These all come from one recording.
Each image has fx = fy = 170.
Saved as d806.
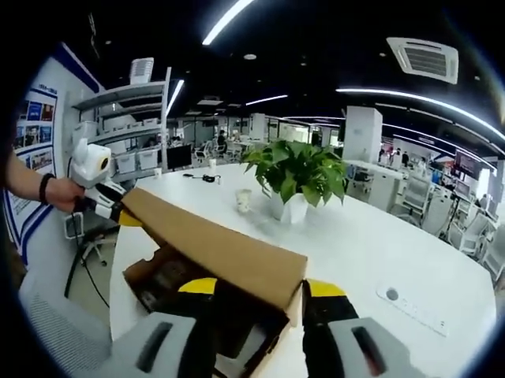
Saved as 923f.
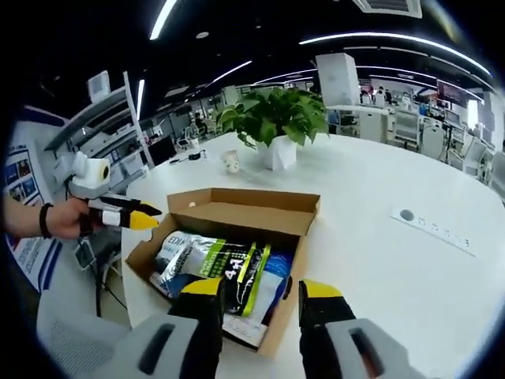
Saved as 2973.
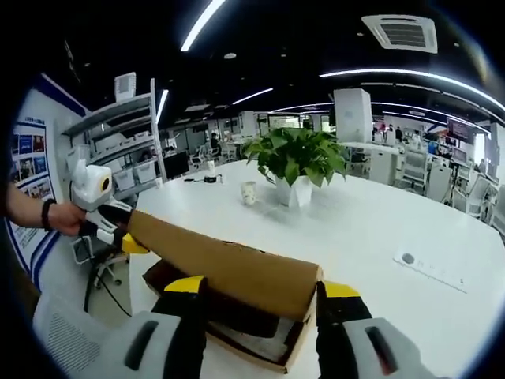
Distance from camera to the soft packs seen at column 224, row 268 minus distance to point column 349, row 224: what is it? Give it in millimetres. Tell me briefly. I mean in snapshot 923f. Depth difference is -102mm.
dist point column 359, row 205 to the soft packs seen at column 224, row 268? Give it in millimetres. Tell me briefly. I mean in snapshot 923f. Approximately 332mm.
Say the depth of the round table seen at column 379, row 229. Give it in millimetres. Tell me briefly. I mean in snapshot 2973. Looks like 430mm.
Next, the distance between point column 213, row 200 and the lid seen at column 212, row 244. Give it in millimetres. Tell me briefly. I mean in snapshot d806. 694mm or so.
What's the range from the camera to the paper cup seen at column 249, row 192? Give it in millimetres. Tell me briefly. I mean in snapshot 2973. That's 679mm.
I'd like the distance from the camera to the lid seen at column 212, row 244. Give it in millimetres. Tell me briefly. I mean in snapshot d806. It's about 121mm away.
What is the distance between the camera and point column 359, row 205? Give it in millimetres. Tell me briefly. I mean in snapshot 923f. About 354mm from the camera.
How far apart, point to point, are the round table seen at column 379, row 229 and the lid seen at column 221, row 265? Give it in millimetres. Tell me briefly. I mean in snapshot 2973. Roughly 513mm.
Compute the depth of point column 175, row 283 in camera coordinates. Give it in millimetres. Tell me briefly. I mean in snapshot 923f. Point column 175, row 283 sits about 201mm away.
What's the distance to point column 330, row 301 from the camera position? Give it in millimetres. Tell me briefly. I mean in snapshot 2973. Its depth is about 74mm.
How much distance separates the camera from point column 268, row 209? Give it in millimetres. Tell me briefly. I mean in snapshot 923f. 370mm from the camera.
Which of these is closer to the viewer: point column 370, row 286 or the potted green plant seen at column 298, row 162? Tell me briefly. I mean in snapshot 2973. Point column 370, row 286, I think.
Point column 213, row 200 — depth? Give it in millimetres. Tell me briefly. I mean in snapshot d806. Estimated at 786mm.
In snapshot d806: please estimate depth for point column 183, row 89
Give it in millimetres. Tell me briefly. Roughly 3669mm from the viewpoint.
